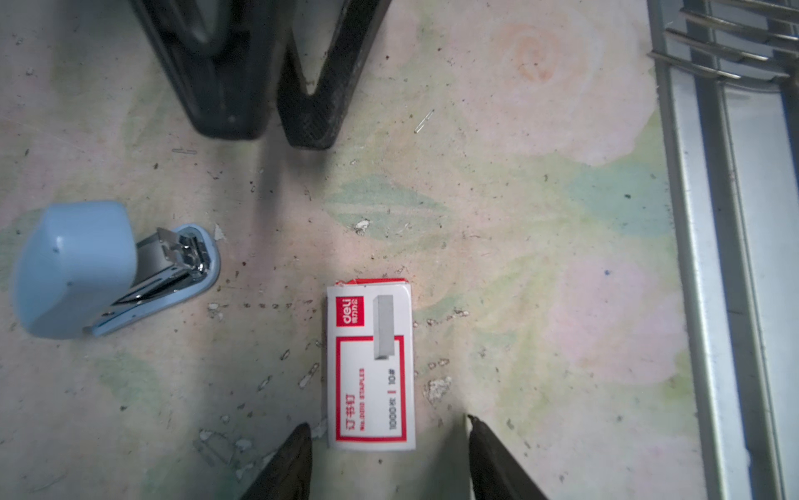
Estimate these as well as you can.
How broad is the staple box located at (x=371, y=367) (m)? About 0.030 m, judging by the image.
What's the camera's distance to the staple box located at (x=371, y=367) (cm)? The camera is 9.7 cm from the staple box located at (x=371, y=367).
